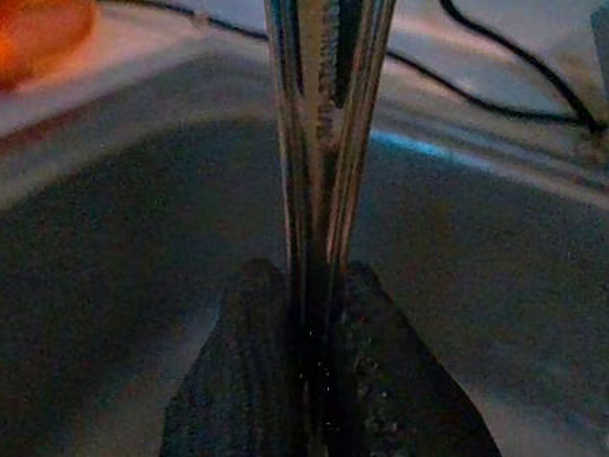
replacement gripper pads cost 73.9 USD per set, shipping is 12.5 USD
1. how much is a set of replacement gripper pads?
73.9 USD
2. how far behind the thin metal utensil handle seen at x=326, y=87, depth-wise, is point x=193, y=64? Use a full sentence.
With the thin metal utensil handle seen at x=326, y=87 set to zero depth, point x=193, y=64 sits at 10.7 inches.
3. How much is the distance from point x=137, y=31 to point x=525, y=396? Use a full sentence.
The actual distance between point x=137, y=31 and point x=525, y=396 is close to 13.4 inches.
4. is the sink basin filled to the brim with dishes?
No, it looks mostly empty.
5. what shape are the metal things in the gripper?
Long and narrow, tapering toward the gripper
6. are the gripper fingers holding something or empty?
They're holding shiny metal handles between them.
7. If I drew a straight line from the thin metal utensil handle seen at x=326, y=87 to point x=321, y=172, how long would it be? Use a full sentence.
Going straight from the thin metal utensil handle seen at x=326, y=87 to point x=321, y=172 covers 0.4 inches.
